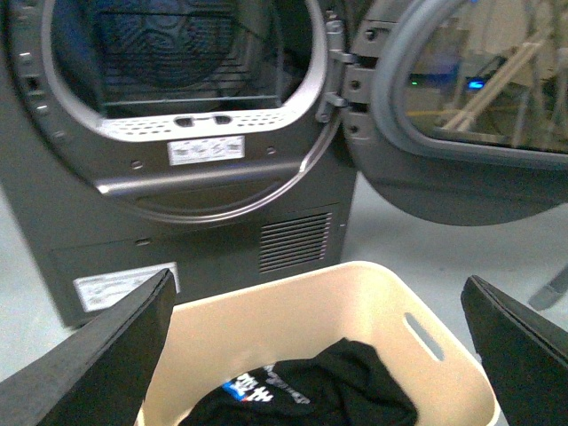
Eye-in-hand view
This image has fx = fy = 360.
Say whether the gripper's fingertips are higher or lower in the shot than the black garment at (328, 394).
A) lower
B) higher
B
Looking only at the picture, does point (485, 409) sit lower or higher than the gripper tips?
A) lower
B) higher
A
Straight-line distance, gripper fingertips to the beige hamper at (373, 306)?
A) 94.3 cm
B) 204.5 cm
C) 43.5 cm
C
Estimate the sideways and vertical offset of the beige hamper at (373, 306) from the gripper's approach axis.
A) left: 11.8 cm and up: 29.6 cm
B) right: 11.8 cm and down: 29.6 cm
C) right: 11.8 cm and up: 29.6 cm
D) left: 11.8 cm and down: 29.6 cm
B
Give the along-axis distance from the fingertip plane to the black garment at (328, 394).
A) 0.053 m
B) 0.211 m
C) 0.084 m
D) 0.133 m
B
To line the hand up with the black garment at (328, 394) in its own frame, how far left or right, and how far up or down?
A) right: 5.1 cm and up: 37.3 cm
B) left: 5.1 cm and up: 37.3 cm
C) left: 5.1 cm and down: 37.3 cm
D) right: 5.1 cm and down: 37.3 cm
D
